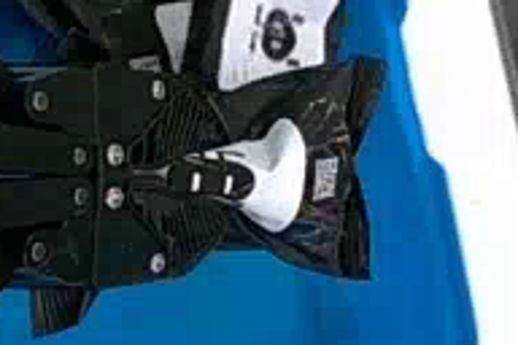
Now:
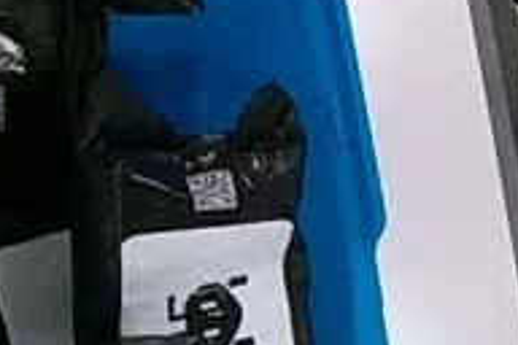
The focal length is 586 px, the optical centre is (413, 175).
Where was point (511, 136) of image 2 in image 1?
[511, 56]
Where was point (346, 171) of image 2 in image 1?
out of view
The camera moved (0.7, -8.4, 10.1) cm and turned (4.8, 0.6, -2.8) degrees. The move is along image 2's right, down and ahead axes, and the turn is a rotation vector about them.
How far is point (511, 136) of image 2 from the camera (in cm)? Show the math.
In image 1: (511, 56)
Lens distortion: small
Without the rotation = (511, 56) rotated by (-4.8, -0.6, 2.8) degrees = (508, 111)
Disparity in y = 111 - 136 = -25 px
Pixels from centre = 111 - 175 = -64 px
Depth = (focal length * move down - pixels from centre * move ahead) / disparity = (586 * (-8.4) - (-64) * 10.1) / (-25) = (-4922.4 - (-646.4)) / (-25) = -4276 / (-25) = 171.0 cm
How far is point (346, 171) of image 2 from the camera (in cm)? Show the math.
In image 1: out of view, so can't triangulate
Depth ≈ 22.3 cm
